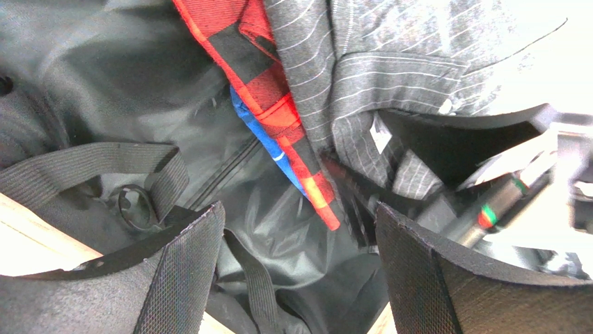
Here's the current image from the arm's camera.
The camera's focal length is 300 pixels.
* **line length the grey pinstriped shirt at 390,69 to the red plaid garment at 257,76:** 92 mm
* **line length the strap at 90,163 to the spot at 55,99:** 59 mm
* **line length the spot at 120,272 to the spot at 293,179:** 217 mm
* **line length the spot at 348,240 to the spot at 311,104:** 194 mm
* **line length the spot at 337,318 to the spot at 401,225:** 237 mm
